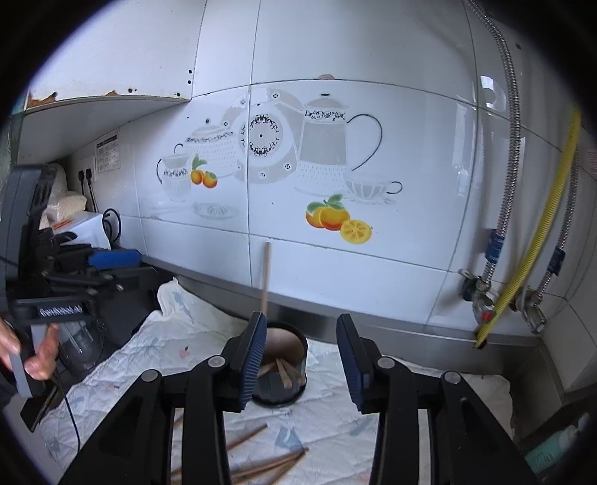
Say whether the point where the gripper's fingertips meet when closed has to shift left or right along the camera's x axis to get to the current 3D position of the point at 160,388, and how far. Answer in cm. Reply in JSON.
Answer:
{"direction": "left", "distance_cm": 4.8}

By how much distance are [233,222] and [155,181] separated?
224 mm

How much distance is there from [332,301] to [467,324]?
0.261m

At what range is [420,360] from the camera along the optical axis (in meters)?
0.345

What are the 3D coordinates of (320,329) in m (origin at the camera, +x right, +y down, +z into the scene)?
(0.036, 0.127, 0.388)

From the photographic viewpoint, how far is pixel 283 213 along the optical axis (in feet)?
1.140

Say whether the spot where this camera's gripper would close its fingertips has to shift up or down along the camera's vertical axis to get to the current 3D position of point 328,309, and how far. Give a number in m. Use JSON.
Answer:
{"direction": "down", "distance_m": 0.053}

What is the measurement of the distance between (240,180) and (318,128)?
15.0cm

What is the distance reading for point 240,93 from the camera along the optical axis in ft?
0.916

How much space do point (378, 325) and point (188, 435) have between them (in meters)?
0.355

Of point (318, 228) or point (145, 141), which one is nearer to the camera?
point (318, 228)

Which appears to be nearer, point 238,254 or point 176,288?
point 238,254

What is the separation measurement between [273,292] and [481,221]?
14.70 inches

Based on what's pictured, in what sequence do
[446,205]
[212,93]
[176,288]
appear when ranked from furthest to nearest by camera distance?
[176,288] → [212,93] → [446,205]

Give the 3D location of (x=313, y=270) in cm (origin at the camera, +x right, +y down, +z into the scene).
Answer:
(2.2, 2.2, 37.4)

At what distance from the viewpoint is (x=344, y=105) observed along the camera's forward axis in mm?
251

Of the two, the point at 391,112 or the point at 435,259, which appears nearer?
the point at 391,112

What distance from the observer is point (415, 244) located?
0.302 m

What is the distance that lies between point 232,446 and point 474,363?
17.78 inches

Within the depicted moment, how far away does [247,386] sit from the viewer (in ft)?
0.235

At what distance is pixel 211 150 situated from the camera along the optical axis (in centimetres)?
33.6

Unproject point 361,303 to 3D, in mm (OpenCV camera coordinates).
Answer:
(104, 79, 372)

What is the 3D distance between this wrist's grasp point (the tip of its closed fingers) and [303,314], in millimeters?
264

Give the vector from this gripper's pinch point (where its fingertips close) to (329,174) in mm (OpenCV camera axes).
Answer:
(39, -152, 171)

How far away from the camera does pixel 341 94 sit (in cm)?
24.5

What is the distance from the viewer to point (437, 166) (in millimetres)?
246

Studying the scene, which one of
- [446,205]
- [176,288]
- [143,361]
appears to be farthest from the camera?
[176,288]
